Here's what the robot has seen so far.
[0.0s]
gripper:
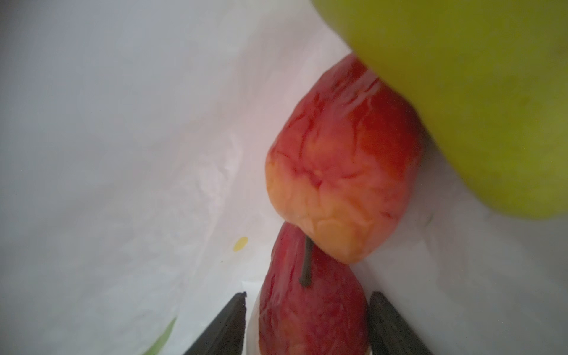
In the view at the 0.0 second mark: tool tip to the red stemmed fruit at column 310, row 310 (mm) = 29
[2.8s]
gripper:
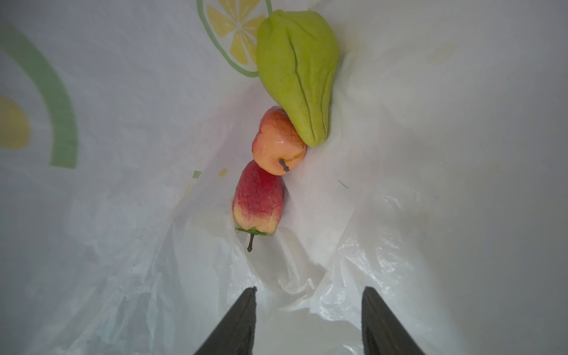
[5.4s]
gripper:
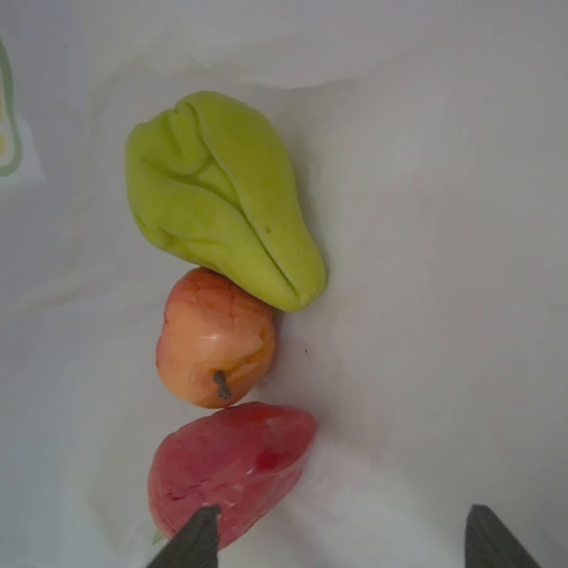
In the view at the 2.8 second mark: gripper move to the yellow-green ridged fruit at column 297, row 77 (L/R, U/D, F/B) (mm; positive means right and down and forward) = +7, -83, +93
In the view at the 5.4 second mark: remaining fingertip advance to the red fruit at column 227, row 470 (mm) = 29
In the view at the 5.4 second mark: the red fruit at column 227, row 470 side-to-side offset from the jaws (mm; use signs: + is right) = -25
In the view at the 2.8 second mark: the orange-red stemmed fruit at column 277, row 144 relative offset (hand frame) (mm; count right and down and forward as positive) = -8, -36, +98
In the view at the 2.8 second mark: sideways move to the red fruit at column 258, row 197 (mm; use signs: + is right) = -26
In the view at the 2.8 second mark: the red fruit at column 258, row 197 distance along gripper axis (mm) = 95
